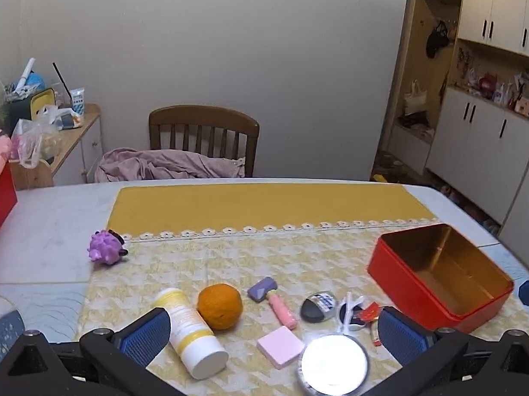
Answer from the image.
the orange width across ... 51 millimetres
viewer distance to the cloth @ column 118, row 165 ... 927 millimetres
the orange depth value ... 346 millimetres
